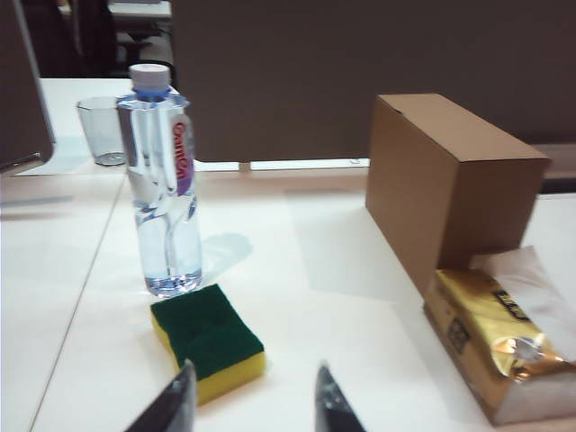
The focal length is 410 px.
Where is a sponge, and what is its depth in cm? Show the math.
Location: (199, 326)
Opposite edges: (173, 357), (241, 321)
Apparent span = sqrt((241 - 173)**2 + (357 - 321)**2) = 77 px
Physical span ~ 6.6 cm
Depth = focal length * physical span / apparent span = 410 * 6.6 / 77 = 35.1 cm
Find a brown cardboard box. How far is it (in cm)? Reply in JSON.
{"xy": [454, 182], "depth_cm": 37.7}
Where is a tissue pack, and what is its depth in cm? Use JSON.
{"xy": [518, 378], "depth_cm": 30.8}
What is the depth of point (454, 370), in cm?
37.8
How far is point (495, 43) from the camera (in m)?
0.696
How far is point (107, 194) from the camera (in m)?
0.639
